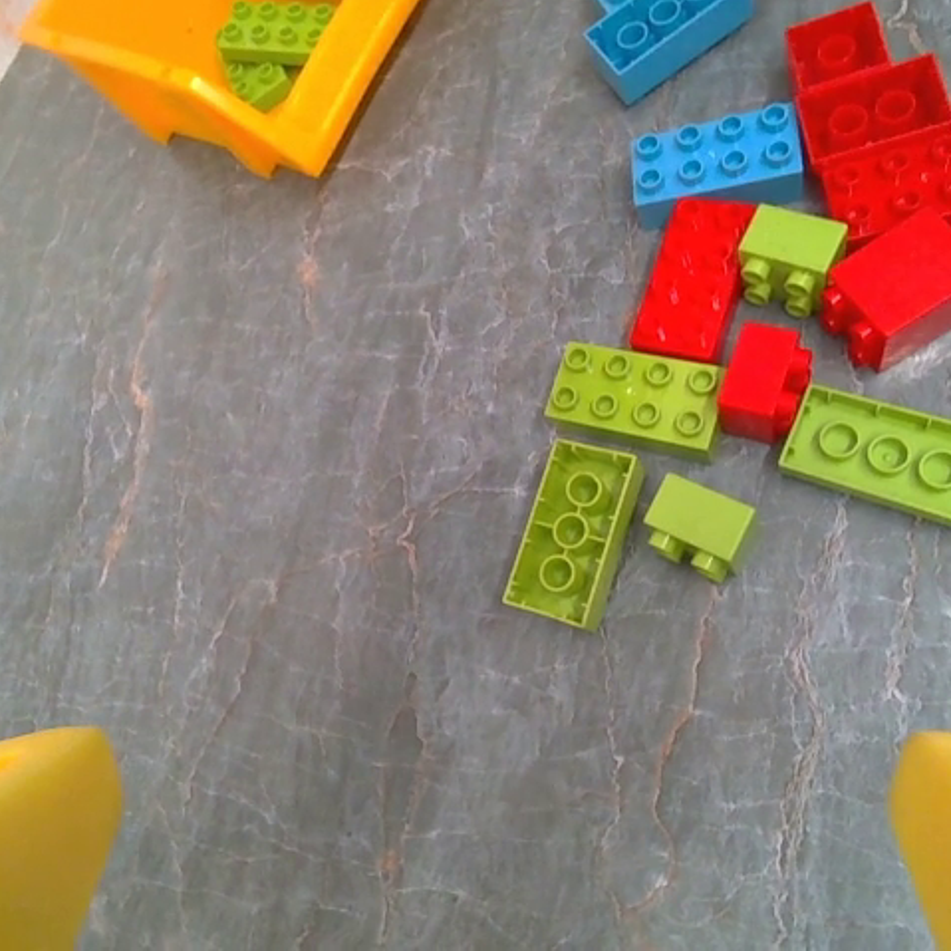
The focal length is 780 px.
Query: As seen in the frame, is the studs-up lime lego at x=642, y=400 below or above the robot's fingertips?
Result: The studs-up lime lego at x=642, y=400 appears above the robot's fingertips in the frame.
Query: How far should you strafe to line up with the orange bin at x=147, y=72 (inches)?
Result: Something like 6 inches left.
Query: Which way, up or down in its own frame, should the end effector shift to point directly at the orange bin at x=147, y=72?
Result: In the gripper's own frame, the vertical direction toward the orange bin at x=147, y=72 is up.
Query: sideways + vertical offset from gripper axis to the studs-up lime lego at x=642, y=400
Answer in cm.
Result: The gripper should go 5 centimeters right and 3 centimeters down.
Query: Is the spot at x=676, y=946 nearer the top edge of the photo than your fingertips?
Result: No.
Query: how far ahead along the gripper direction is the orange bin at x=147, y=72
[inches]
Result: 13 inches ahead.
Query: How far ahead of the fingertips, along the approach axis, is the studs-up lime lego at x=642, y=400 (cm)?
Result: 20 centimeters from the fingertips.
